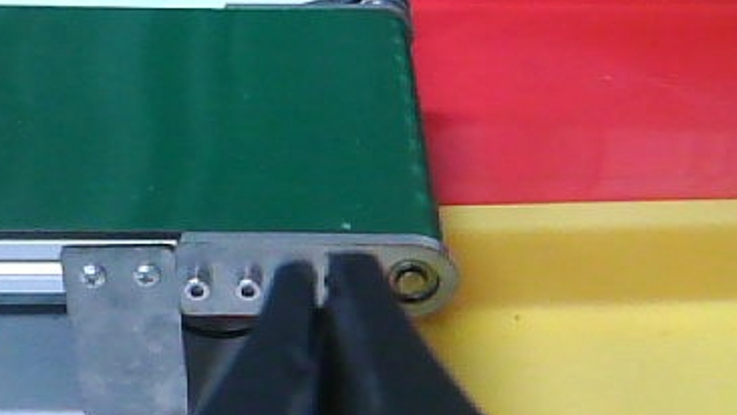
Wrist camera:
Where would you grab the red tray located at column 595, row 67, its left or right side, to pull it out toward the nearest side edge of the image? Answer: right
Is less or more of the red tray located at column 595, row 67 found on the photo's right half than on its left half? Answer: more
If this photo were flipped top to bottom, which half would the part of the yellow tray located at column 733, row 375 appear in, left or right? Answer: right
